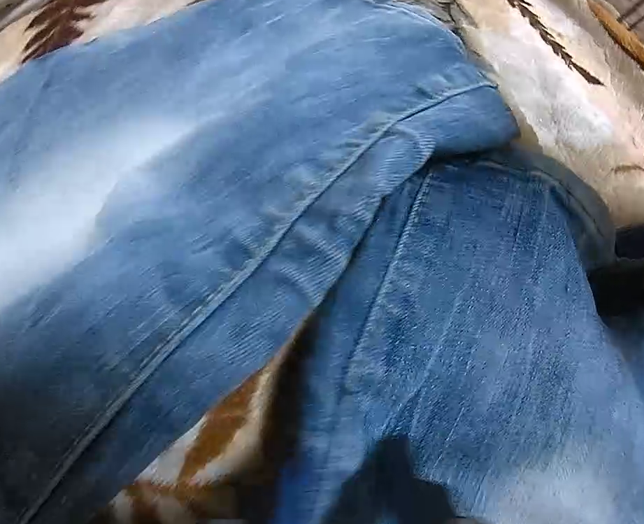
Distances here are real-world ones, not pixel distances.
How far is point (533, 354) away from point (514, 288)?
21mm

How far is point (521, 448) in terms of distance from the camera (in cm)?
9.8

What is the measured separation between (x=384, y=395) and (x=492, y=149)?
105 mm

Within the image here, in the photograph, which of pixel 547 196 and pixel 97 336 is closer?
pixel 97 336

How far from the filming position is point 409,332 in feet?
0.365

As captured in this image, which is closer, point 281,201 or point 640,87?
point 281,201

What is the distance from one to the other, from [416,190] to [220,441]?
0.096 meters

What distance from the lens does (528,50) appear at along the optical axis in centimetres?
24.2

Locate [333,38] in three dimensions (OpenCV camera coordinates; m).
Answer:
(0.004, -0.099, 0.171)

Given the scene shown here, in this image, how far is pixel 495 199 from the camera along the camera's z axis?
0.135 metres

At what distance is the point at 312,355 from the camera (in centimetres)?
11.1

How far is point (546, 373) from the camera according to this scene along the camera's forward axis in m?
0.108

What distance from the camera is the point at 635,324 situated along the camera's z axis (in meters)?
0.134

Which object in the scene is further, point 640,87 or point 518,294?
point 640,87

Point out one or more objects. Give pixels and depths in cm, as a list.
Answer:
- cream floral blanket (543, 61): 24.0 cm

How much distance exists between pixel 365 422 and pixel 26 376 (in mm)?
88

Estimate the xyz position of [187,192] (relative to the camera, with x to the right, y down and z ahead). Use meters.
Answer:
(-0.040, -0.022, 0.122)

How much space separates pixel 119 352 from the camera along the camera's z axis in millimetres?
93
